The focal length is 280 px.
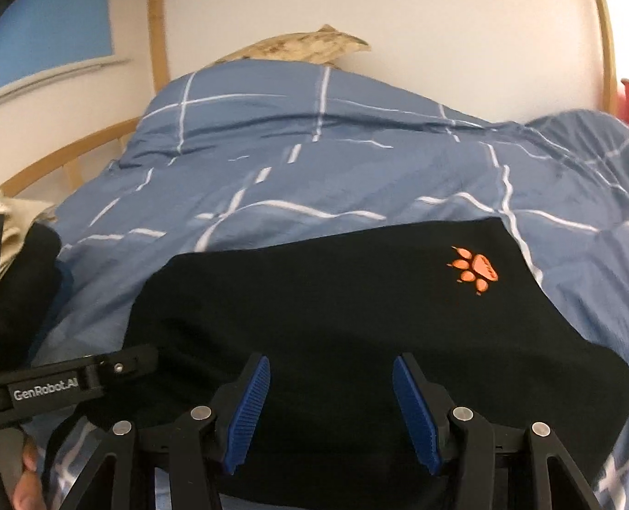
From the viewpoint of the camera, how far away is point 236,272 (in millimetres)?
202

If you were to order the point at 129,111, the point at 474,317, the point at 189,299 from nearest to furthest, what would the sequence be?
1. the point at 474,317
2. the point at 189,299
3. the point at 129,111

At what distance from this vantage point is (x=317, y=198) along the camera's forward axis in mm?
288

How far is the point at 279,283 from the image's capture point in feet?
0.636

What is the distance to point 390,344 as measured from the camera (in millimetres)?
150

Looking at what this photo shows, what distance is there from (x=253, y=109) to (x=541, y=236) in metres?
0.595

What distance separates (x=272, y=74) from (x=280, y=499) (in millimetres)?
726

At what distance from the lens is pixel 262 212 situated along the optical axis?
268mm

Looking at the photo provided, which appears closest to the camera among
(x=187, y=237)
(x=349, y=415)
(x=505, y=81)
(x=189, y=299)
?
(x=349, y=415)

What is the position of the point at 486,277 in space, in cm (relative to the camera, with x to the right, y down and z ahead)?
(12.9, 1.5, 18.7)

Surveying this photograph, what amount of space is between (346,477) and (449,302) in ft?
0.420

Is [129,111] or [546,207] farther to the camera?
[129,111]

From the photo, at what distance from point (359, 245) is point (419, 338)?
0.090 meters

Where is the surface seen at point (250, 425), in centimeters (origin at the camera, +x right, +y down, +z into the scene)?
(-2.2, 5.5, 8.0)

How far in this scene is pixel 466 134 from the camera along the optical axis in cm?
61.0

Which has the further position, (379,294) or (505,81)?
(505,81)

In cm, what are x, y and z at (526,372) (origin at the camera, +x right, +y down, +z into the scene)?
(11.5, 6.1, 11.3)

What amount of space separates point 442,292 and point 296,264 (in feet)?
0.345

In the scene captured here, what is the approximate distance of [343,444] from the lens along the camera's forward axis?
0.104 m

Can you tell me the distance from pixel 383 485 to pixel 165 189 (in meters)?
0.468

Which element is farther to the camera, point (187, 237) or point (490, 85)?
point (490, 85)

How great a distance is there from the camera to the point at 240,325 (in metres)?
0.166

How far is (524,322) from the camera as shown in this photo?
146 mm
